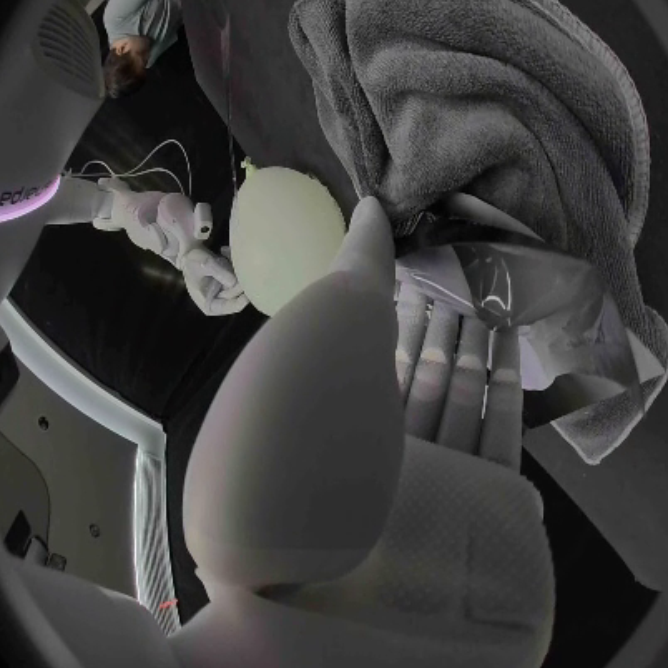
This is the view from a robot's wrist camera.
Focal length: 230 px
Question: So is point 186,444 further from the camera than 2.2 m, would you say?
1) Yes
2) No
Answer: 2

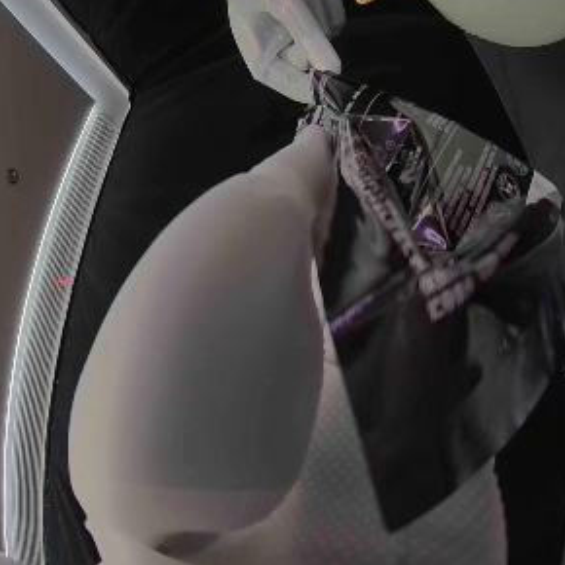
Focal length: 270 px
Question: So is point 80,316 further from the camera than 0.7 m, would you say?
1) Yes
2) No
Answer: 1

